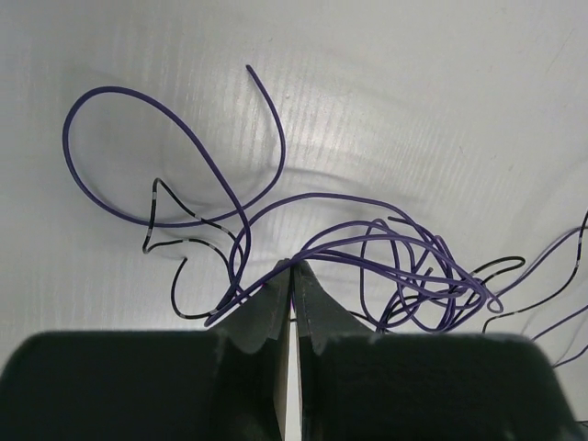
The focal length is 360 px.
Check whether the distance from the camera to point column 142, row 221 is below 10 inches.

Yes

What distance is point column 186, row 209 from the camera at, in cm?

It's about 16.5 centimeters away.

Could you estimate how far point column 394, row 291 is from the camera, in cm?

The camera is 21.7 centimeters from point column 394, row 291.

